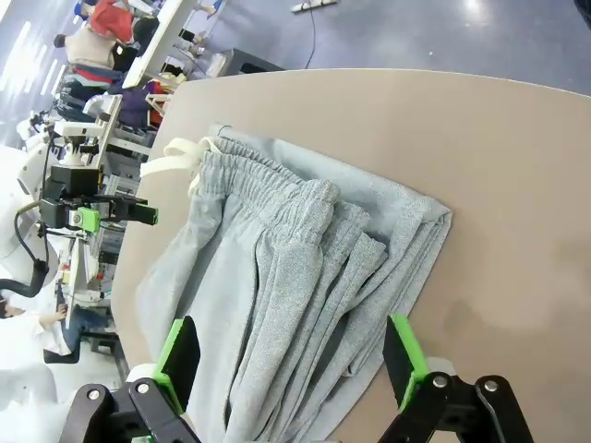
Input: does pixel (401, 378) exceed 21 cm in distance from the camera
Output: No.
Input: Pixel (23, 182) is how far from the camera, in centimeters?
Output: It's 34.8 cm away.
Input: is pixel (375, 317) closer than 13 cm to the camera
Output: No.
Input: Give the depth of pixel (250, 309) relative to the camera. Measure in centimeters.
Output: Around 26.5 cm.
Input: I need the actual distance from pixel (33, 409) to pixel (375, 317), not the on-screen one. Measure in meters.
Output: 0.821 m
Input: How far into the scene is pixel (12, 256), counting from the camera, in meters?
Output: Roughly 0.370 m.
